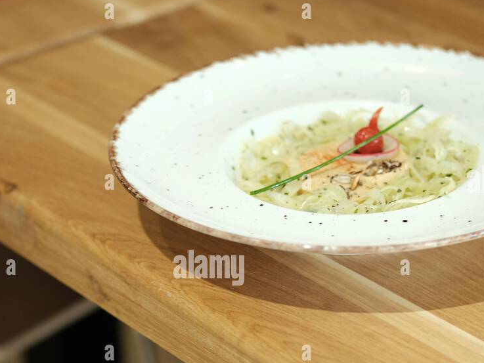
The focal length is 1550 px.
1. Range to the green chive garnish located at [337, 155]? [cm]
89.4
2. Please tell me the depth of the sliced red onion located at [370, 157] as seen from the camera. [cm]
89.6
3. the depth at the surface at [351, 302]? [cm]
83.6
